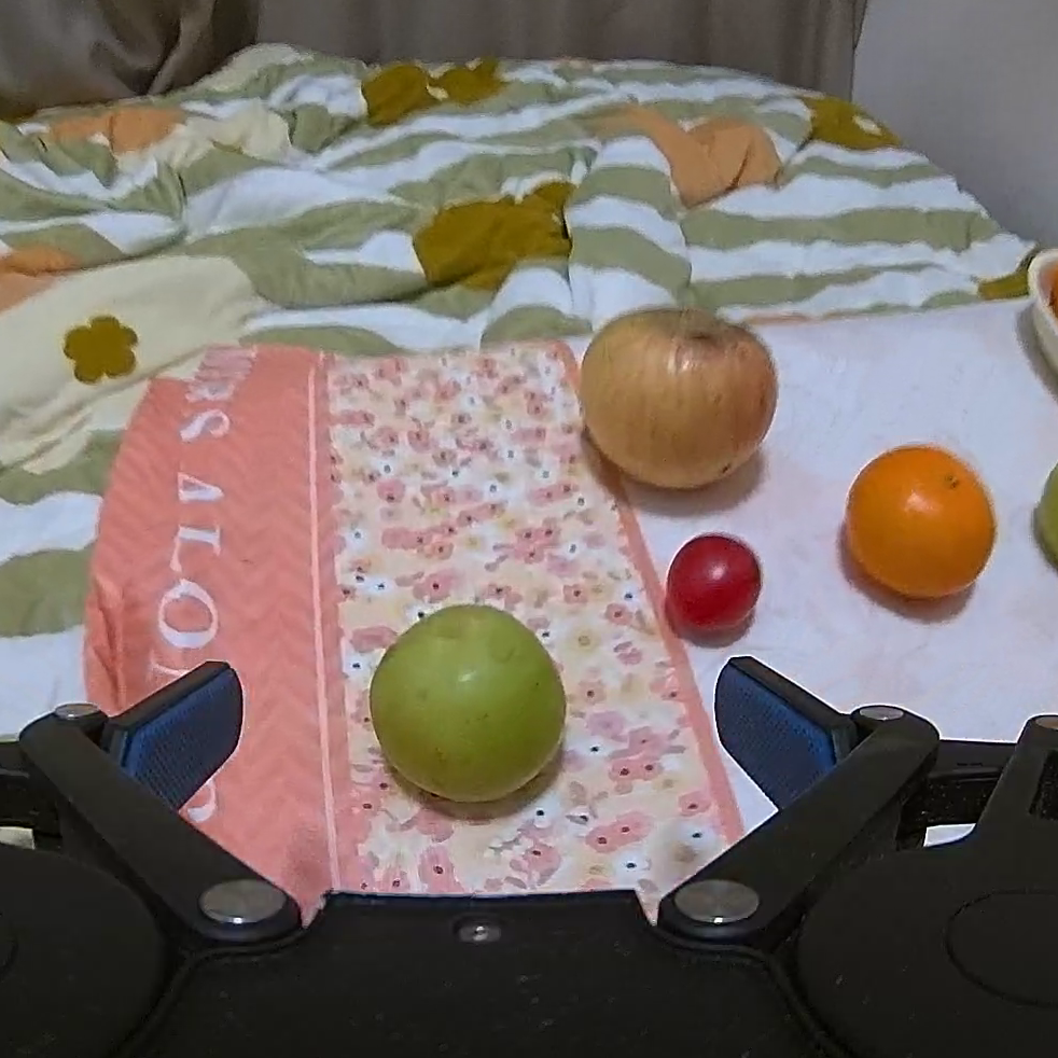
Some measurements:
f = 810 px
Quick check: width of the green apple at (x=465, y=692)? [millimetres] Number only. 50
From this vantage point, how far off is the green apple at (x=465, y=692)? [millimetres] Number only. 195
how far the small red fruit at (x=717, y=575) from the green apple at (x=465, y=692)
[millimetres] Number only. 94
